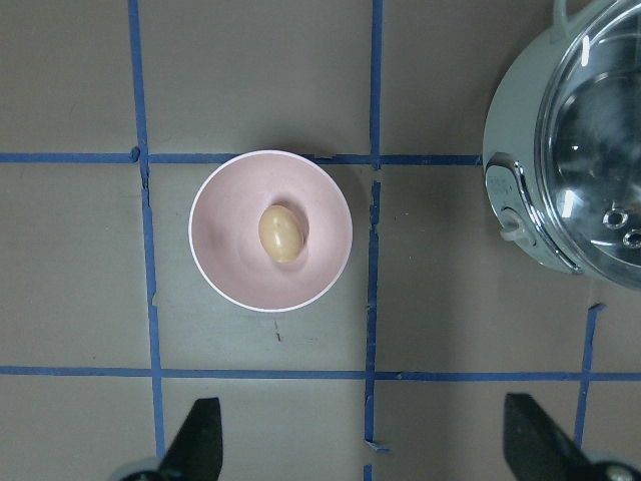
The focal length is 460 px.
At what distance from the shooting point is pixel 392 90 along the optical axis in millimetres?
460

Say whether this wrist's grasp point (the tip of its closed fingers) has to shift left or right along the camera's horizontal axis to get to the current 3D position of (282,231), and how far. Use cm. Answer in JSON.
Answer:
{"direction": "left", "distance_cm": 5.2}

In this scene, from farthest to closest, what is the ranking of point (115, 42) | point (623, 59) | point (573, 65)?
1. point (115, 42)
2. point (623, 59)
3. point (573, 65)

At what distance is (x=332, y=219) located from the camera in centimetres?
45.8

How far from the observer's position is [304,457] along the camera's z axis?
1.745 feet

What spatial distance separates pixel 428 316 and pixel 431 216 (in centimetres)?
10.8

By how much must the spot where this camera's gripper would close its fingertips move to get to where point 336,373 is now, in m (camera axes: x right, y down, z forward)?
(0.000, 0.089, 0.352)

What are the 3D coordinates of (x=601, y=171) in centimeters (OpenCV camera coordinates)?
(24.2, -5.9, 40.5)

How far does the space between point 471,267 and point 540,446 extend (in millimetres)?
382

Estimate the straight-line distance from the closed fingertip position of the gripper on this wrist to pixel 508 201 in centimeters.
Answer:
30.1

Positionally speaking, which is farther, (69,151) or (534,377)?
(534,377)

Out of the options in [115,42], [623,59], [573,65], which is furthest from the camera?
[115,42]

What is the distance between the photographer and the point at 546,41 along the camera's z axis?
1.194ft

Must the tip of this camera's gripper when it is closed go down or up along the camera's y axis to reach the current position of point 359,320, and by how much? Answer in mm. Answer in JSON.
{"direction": "down", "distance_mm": 29}

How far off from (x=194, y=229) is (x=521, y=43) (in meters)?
0.360

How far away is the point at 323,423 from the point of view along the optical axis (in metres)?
0.524

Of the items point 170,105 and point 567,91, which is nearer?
point 567,91

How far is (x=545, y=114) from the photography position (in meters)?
0.338

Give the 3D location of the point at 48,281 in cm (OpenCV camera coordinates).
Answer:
(-29.9, 4.5, 50.0)

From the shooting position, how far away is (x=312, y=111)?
465mm

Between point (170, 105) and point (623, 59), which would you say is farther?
point (170, 105)

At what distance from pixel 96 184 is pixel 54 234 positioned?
0.073m

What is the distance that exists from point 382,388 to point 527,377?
160mm

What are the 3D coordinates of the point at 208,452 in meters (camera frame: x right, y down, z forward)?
(-0.033, 0.060, 0.131)

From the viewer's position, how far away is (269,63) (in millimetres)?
457

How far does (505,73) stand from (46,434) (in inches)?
25.05

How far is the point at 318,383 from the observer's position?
0.515 metres
